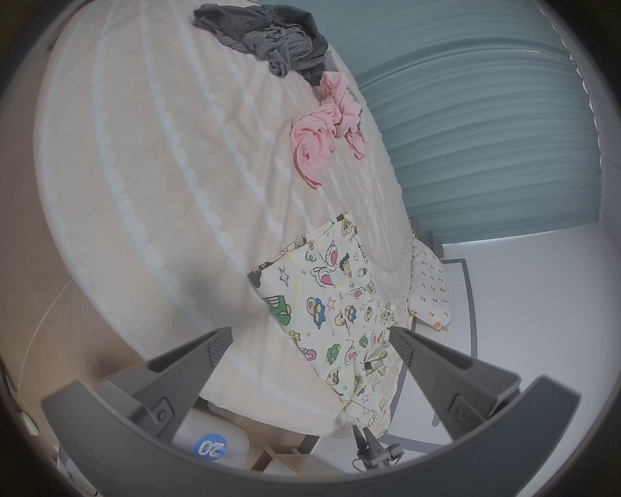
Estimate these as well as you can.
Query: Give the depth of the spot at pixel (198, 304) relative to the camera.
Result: Estimated at 15.3 cm.
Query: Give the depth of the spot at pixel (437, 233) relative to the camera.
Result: Estimated at 153.6 cm.
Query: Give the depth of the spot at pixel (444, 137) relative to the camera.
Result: Estimated at 95.0 cm.
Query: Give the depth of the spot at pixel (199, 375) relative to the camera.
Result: Estimated at 5.4 cm.
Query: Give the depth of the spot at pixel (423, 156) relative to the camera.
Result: Estimated at 113.2 cm.
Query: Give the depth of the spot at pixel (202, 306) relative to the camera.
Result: Estimated at 15.6 cm.
